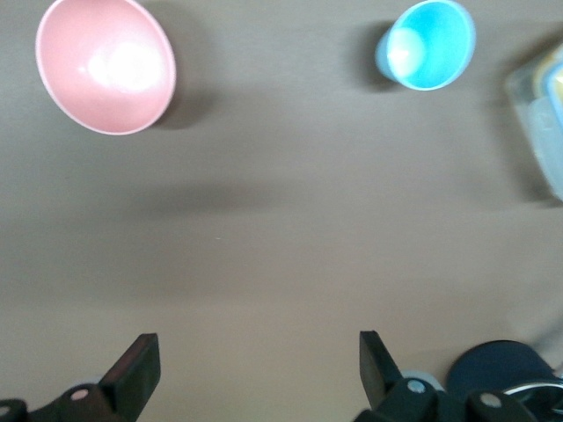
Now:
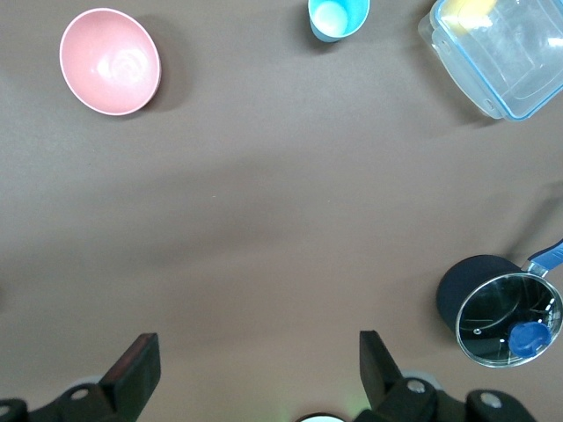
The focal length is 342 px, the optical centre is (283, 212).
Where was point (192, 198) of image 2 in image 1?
[191, 235]
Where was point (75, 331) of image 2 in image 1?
[32, 356]
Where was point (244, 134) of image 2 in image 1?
[267, 172]
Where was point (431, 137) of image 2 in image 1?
[486, 210]
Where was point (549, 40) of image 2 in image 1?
out of view
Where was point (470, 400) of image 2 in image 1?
on the gripper
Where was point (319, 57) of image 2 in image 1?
[377, 95]
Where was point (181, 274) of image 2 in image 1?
[166, 315]
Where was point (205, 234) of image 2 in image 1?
[201, 276]
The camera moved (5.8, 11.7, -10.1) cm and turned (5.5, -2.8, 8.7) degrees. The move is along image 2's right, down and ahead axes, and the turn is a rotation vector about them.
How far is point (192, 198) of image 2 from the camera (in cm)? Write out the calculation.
Match in image 1: (191, 235)
Lens distortion: small
Corrected for the turn = (191, 235) rotated by (-5.5, 2.8, -8.7) degrees = (215, 280)
Shift in y = 280 − 198 = 82 px
Pixels from centre = 280 − 212 = 68 px
Depth = (focal length × move down − pixels from centre × move ahead) / shift = (342 × 11.7 − 68 × (-10.1)) / 82 = (4001.4 − (-686.8)) / 82 = 4688.2 / 82 = 57.2 cm
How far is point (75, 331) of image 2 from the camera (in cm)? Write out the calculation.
Match in image 1: (32, 356)
Lens distortion: small
Corrected for the turn = (32, 356) rotated by (-5.5, 2.8, -8.7) degrees = (72, 427)
Shift in y = 427 − 331 = 96 px
Pixels from centre = 427 − 212 = 215 px
Depth = (focal length × move down − pixels from centre × move ahead) / shift = (342 × 11.7 − 215 × (-10.1)) / 96 = (4001.4 − (-2171.5)) / 96 = 6172.9 / 96 = 64.3 cm
